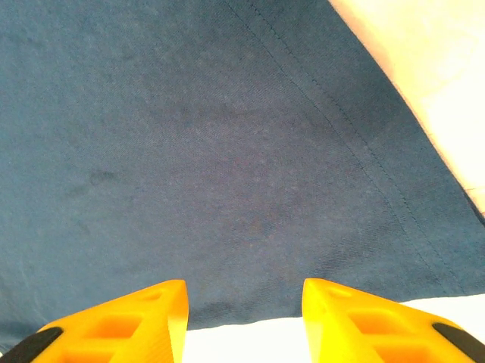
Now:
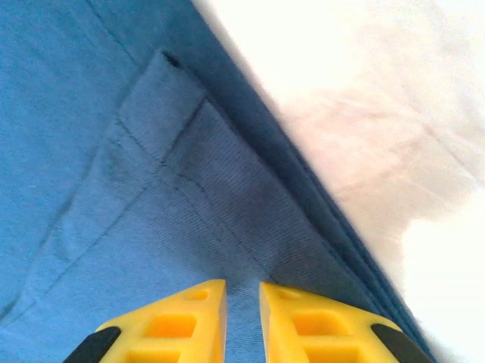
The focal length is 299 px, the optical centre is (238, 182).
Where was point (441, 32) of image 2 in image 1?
out of view
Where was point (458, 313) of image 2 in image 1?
out of view
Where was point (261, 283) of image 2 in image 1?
moved
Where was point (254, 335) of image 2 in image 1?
out of view
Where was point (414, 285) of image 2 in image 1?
out of view
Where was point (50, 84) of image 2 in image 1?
out of view
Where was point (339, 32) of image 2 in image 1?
out of view
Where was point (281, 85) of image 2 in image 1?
out of view
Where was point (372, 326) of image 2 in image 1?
on the gripper
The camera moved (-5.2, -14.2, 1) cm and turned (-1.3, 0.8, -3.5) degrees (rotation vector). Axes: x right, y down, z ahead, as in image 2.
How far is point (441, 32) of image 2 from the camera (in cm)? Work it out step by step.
Match in image 1: out of view, so can't triangulate
Estimated depth ≈ 4.9 cm
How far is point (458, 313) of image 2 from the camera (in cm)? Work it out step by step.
Match in image 1: out of view, so can't triangulate
Estimated depth ≈ 7.3 cm
